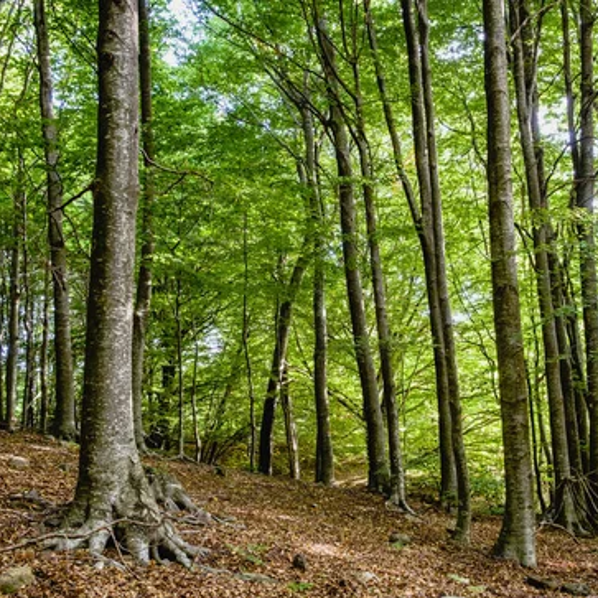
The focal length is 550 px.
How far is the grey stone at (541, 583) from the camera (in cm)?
611.5
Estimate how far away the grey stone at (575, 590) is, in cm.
599.6
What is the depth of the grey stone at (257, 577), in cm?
468.0
